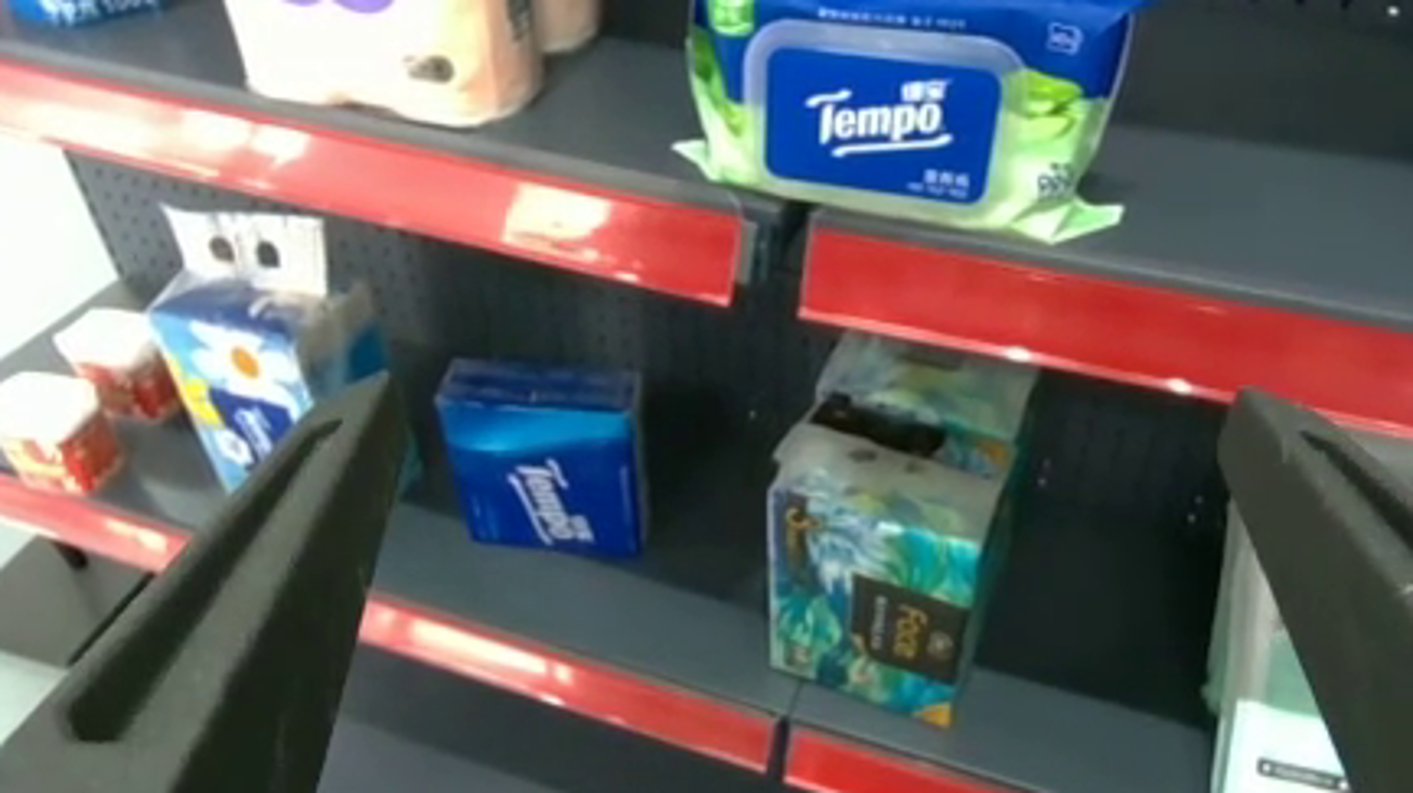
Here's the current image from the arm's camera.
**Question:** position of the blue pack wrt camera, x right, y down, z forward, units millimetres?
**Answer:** [69, -148, 429]

